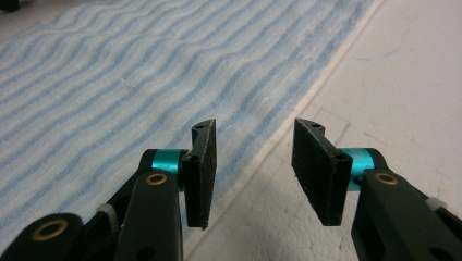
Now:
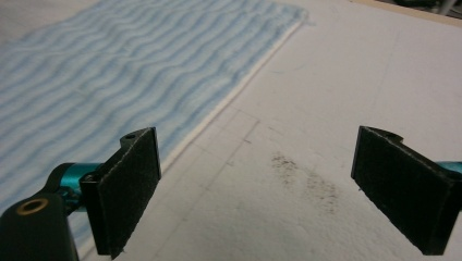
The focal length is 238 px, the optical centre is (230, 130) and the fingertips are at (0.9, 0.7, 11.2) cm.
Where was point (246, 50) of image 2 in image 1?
[321, 33]
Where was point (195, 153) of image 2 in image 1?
[273, 166]
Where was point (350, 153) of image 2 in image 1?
out of view
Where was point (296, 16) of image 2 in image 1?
out of view
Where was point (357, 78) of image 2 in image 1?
out of view
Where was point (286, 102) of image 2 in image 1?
[382, 100]
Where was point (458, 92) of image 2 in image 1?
out of view
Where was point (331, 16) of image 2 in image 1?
out of view
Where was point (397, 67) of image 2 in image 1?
out of view
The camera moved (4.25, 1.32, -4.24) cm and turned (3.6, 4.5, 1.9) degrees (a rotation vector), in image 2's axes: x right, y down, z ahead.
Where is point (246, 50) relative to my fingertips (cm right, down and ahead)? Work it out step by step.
Same point in image 1: (321, 33)
Lens distortion: small
With the camera's turn undone = (321, 33) rotated by (-3.6, -4.5, -1.9) degrees = (296, 50)
Shift in x = 296 − 246 = 50 px
Pixels from centre = 296 − 230 = 66 px
Depth = (focal length × move right − pixels from centre × move ahead) / shift = (238 × 4.25 − 66 × (-4.24)) / 50 = (1011.5 − (-279.84)) / 50 = 1291.34 / 50 = 25.8 cm
Right of the camera = (x − centre x) × depth / focal length = (246 − 230) × 25.8 / 238 = 1.7 cm
Down from the camera = (y − centre y) × depth / focal length = (50 − 130) × 25.8 / 238 = -8.7 cm
Offset = (right, down, depth) − fingertips = (1.7, -8.7, 25.8) − (0.9, 0.7, 11.2) = (0.8, -9.4, 14.6) cm
Between the fingers? no
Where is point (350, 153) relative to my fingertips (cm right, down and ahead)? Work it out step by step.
Same point in image 1: out of view, so can't triangulate
Estimated depth ≈ 17.2 cm
Right of the camera = (x − centre x) × depth / focal length = (350 − 230) × 17.2 / 238 = 8.7 cm
Down from the camera = (y − centre y) × depth / focal length = (153 − 130) × 17.2 / 238 = 1.7 cm
Offset = (right, down, depth) − fingertips = (8.7, 1.7, 17.2) − (0.9, 0.7, 11.2) = (7.8, 1.0, 6.0) cm
Between the fingers? no
